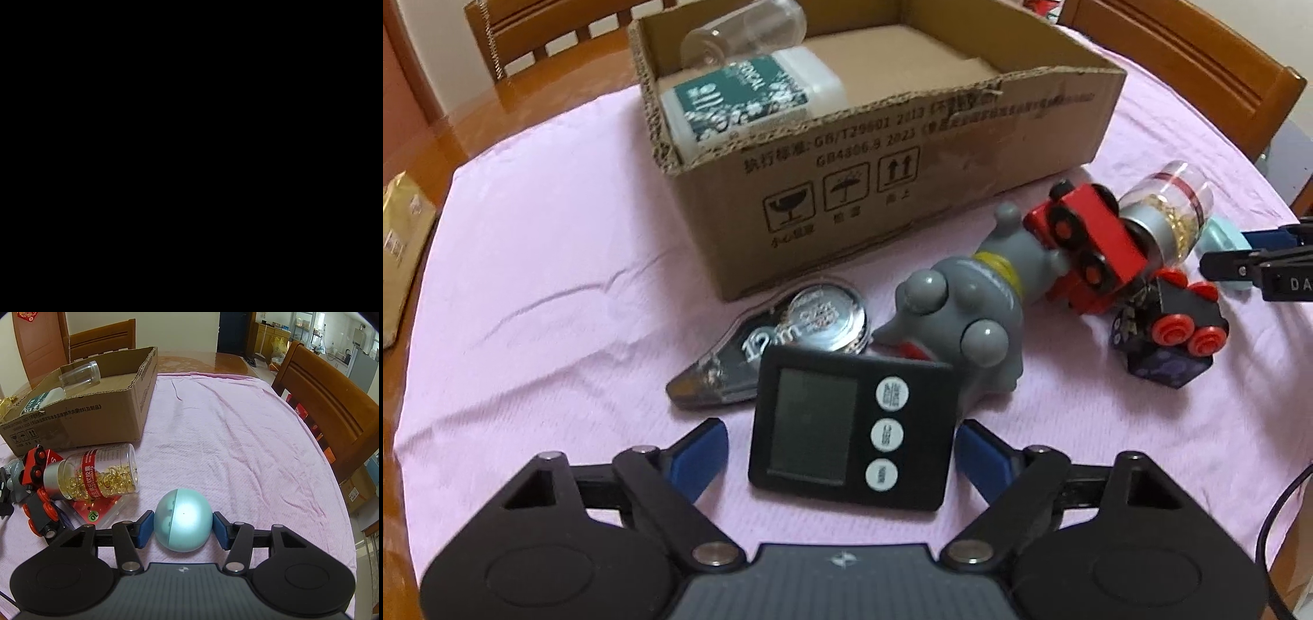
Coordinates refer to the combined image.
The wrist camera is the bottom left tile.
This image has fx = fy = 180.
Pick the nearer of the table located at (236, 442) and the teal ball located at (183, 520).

the teal ball

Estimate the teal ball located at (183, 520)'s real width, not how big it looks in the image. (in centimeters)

4.3 centimeters

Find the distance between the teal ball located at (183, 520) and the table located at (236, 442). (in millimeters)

145 millimeters

